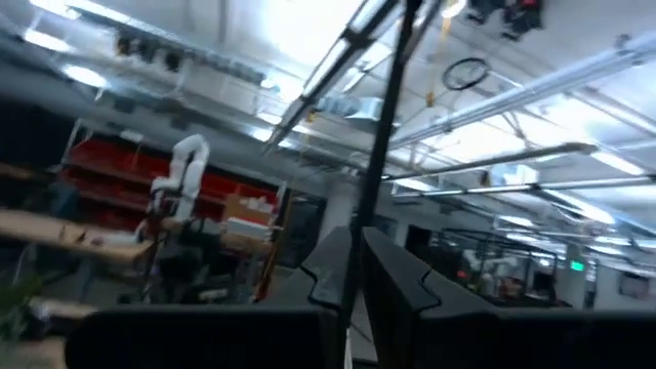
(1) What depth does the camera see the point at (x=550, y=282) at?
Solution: 406 cm
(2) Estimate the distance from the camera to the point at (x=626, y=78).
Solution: 237 cm
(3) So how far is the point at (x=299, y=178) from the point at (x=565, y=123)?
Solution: 324 cm
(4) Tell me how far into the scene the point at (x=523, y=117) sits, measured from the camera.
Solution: 311 cm
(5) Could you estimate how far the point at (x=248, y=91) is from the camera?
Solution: 412 cm
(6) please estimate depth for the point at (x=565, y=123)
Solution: 301 cm
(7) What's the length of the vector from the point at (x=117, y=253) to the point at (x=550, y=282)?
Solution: 458 cm
